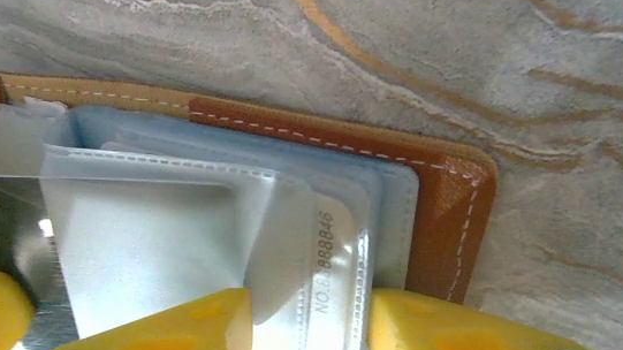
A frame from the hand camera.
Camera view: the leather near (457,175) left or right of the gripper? right
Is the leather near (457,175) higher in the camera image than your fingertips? yes
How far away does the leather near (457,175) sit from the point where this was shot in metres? 0.075
